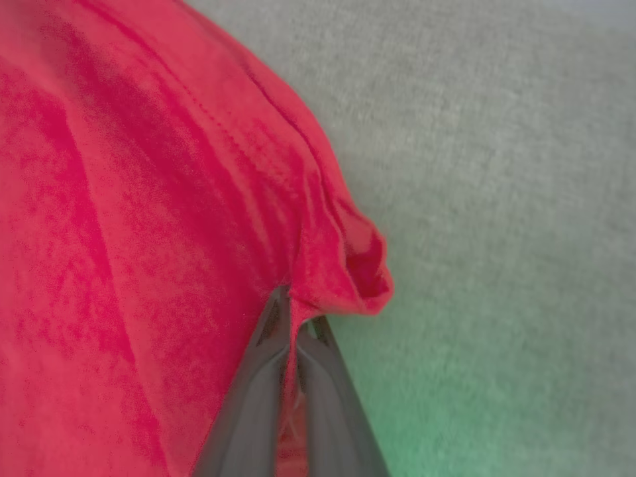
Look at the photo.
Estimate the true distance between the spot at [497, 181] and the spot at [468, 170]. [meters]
0.011 m
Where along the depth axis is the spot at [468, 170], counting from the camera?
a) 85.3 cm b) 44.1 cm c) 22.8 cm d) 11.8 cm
d
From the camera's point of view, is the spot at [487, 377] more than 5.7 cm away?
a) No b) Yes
b
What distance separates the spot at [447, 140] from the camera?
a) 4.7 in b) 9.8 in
a
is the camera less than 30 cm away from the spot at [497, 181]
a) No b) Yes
b
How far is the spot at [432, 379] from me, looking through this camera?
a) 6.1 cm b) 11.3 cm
b
